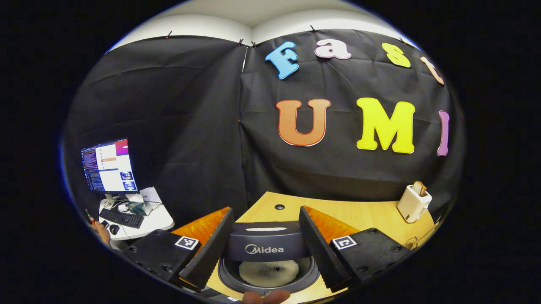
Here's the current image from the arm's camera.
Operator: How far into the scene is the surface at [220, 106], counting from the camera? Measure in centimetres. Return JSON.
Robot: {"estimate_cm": 76.6}
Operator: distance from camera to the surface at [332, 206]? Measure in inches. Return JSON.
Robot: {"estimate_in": 22.9}
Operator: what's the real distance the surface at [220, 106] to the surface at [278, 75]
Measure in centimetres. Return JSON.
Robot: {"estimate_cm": 42.7}
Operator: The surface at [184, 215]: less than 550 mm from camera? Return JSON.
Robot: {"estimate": false}
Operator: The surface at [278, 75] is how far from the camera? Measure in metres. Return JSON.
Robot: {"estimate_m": 0.688}
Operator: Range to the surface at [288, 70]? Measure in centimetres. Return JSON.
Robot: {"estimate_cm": 64.8}
